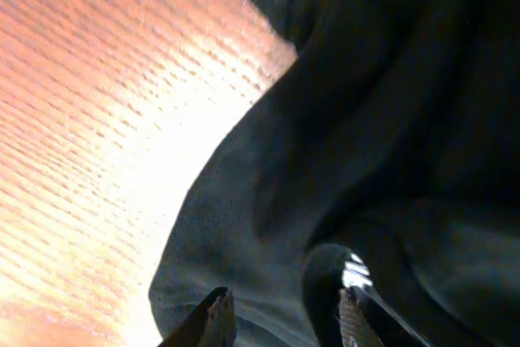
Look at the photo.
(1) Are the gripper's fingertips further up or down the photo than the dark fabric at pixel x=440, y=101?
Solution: down
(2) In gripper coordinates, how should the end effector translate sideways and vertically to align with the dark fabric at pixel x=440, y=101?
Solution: 4.2 cm right, then 5.3 cm up
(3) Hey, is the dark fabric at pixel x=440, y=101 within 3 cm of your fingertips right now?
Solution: nope
